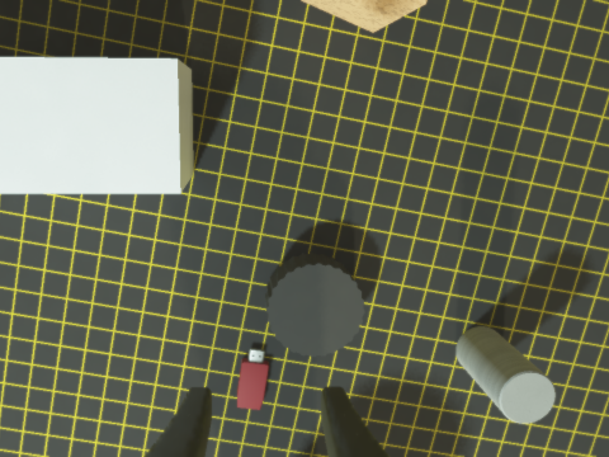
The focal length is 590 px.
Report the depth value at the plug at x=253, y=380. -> around 31.9 cm
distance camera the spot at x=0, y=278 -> around 29.8 cm
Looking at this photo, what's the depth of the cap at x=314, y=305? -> around 29.7 cm
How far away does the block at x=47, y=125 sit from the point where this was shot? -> around 22.1 cm
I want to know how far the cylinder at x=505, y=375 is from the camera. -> around 28.2 cm
